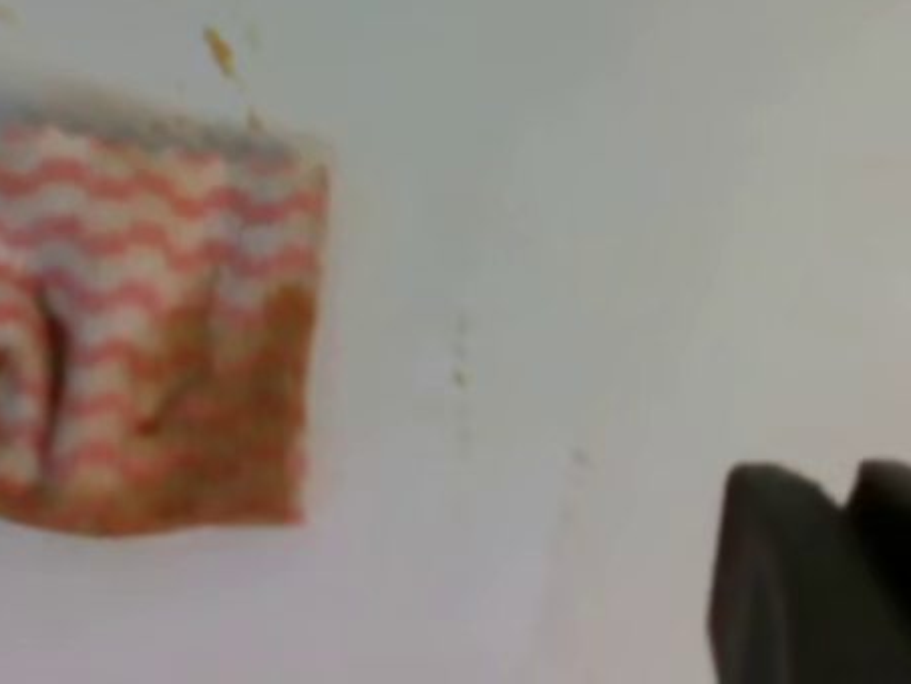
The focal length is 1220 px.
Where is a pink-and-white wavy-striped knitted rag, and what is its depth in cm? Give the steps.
Position in the image: (127, 286)
Opposite edges: (95, 534), (134, 143)
Span in the image = sqrt((134 - 95)^2 + (534 - 143)^2) = 393 px
Physical span ≈ 10.4 cm
Distance = focal length * physical span / span in the image = 1220 * 10.4 / 393 = 32.3 cm
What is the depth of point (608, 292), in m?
0.361
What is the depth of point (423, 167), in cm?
35.7
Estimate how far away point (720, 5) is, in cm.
38.4
